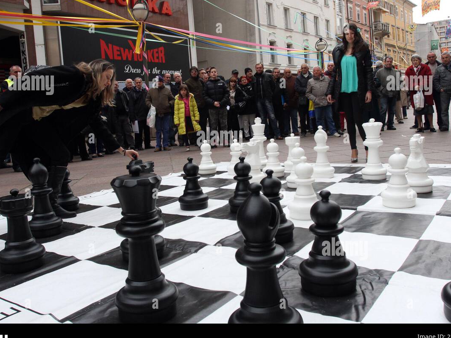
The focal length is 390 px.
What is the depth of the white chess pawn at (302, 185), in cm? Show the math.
Edge pixels: (305, 157), (294, 220)
Physical size ≈ 36.3 cm
Size in pixels = sqrt((305 - 294)^2 + (220 - 157)^2) = 64 px
Distance from the camera = focal length * physical size / size in pixels = 390 * 36.3 / 64 = 221.2 cm
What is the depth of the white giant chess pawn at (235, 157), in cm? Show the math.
Edge pixels: (237, 139), (232, 176)
Physical size ≈ 36.4 cm
Size in pixels = sqrt((237 - 232)^2 + (176 - 139)^2) = 37 px
Distance from the camera = focal length * physical size / size in pixels = 390 * 36.4 / 37 = 383.7 cm
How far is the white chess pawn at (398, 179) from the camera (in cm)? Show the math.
Edge pixels: (399, 147), (391, 208)
Physical size ≈ 35.6 cm
Size in pixels = sqrt((399 - 391)^2 + (208 - 147)^2) = 62 px
Distance from the camera = focal length * physical size / size in pixels = 390 * 35.6 / 62 = 223.9 cm
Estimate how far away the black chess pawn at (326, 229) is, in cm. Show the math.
Edge pixels: (327, 190), (326, 297)
Physical size ≈ 36.0 cm
Size in pixels = sqrt((327 - 326)^2 + (297 - 190)^2) = 107 px
Distance from the camera = focal length * physical size / size in pixels = 390 * 36.0 / 107 = 131.2 cm
